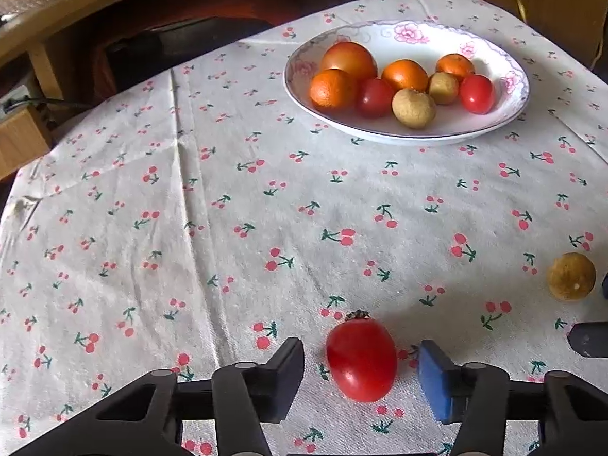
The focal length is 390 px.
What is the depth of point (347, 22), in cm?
35.1
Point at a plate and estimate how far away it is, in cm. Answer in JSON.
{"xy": [516, 82], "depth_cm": 25.0}
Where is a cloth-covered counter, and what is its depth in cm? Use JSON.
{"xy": [261, 200], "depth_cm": 22.6}
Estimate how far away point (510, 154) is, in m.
0.248
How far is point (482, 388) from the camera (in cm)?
8.8
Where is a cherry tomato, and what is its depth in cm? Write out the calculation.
Position in the image: (361, 358)
Endpoints: (336, 326), (389, 392)
Size in pixels = √((389 − 336)² + (392 − 326)²) = 85 px
Real size ≈ 3.2 cm
Distance = focal length × real size ÷ size in pixels = 390 × 3.2 ÷ 85 = 14.7 cm
